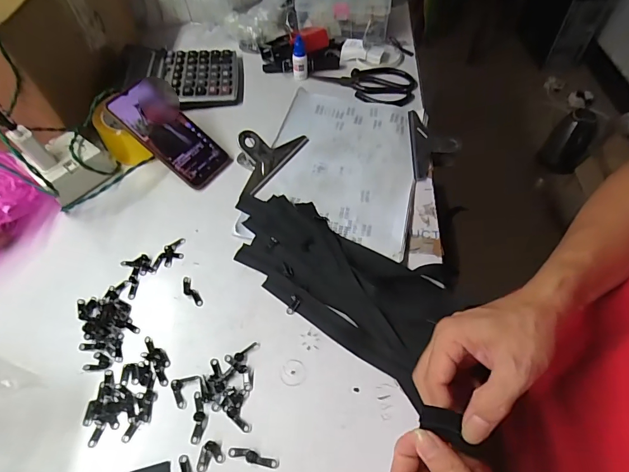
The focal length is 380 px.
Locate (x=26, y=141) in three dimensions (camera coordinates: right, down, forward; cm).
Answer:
(-35.9, -11.7, 47.3)

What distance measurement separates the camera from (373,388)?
368mm

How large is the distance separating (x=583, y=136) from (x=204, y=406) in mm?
1629

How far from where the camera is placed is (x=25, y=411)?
0.373 metres

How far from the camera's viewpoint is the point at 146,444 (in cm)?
34.8

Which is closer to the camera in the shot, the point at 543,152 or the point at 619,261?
the point at 619,261

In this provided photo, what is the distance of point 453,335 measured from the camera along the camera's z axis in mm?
299

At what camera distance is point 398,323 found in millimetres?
397

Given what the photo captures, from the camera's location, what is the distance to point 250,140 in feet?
1.723

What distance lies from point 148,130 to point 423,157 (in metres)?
0.394

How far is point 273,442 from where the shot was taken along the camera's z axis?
0.345 metres

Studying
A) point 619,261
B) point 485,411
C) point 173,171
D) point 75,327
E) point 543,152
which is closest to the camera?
point 485,411

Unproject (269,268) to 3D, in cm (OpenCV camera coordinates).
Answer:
(-5.3, 3.8, 44.7)

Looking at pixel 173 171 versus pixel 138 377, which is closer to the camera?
pixel 138 377

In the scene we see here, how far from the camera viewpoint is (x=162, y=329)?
1.360 ft

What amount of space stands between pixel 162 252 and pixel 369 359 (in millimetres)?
277

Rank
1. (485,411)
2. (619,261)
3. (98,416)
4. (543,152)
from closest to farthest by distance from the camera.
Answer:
(485,411)
(619,261)
(98,416)
(543,152)

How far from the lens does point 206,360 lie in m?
0.392

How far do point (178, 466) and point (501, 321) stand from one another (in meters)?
0.302

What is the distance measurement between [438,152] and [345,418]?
38.7 cm

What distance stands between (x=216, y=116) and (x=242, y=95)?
0.188ft

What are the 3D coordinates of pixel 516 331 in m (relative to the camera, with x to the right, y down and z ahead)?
(0.151, 0.071, 0.283)
